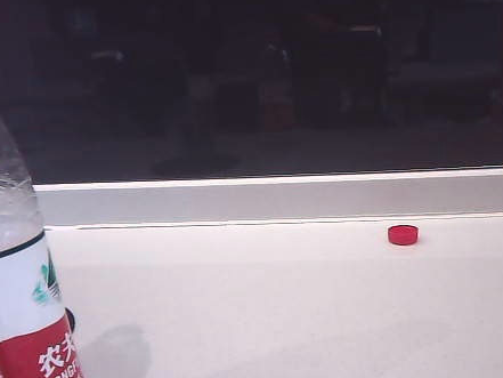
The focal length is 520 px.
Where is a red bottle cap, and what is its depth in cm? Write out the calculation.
Pixel: (398, 234)
Endpoints: (388, 235), (418, 235)
Apparent size = 418 - 388 = 30 px
Physical size ≈ 3.2 cm
Depth = focal length · physical size / apparent size = 520 · 3.2 / 30 = 55.5 cm
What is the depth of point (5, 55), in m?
0.624
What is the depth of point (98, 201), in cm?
66.3
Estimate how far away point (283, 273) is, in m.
0.511
